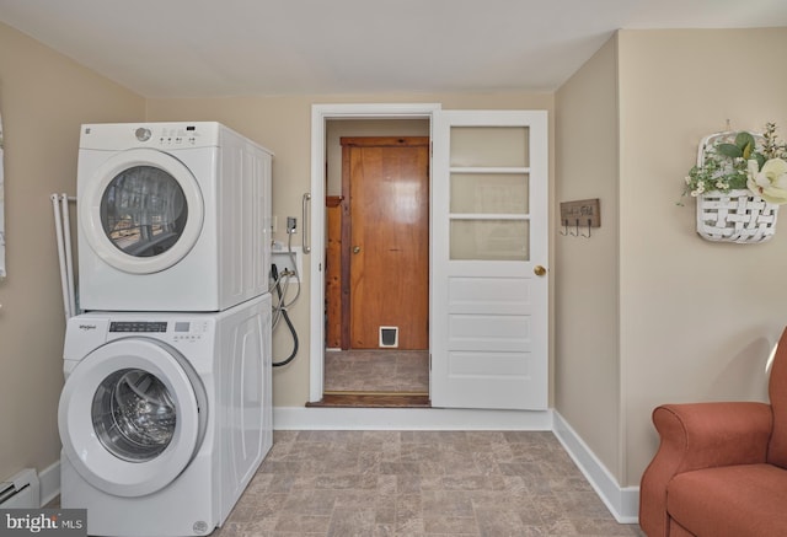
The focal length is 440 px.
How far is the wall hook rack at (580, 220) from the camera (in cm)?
242.9
